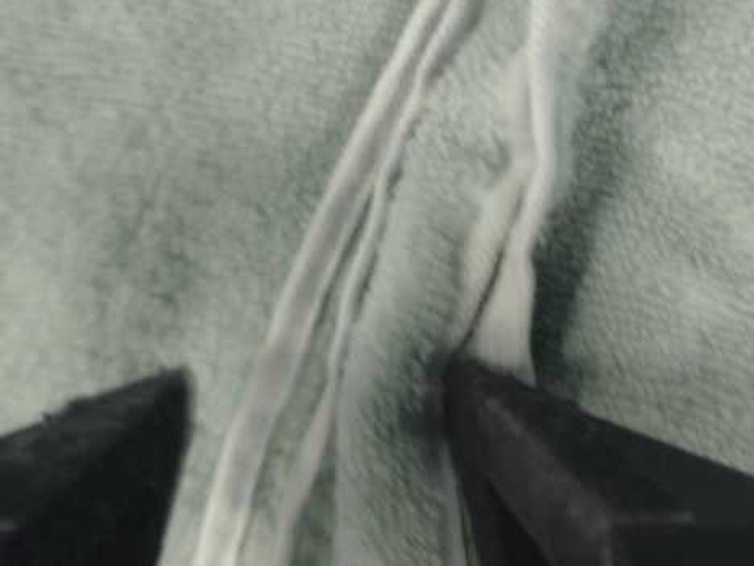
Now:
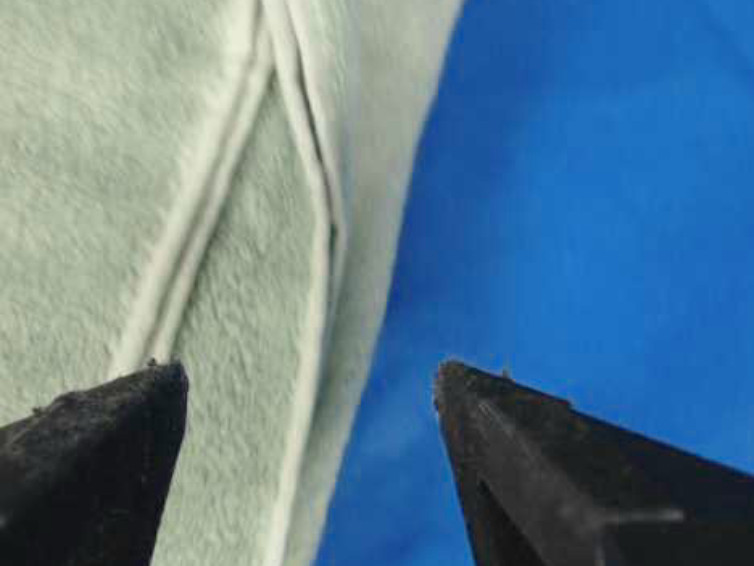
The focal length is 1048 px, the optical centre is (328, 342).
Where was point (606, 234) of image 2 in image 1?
out of view
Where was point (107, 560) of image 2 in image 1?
on the gripper
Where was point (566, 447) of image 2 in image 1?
on the gripper
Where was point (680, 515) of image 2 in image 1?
on the gripper
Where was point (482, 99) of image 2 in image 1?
out of view
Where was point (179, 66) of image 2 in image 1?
out of view
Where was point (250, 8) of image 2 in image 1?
out of view
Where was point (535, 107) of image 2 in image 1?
out of view
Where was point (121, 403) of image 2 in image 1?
on the gripper
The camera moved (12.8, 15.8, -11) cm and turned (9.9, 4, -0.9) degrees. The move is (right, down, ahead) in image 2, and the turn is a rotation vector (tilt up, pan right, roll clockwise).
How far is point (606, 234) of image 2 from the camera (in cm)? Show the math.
In image 1: out of view, so can't triangulate
Depth ≈ 30.2 cm
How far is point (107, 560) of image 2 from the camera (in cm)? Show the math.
In image 1: it moves with the camera, so can't triangulate
Depth ≈ 12.5 cm
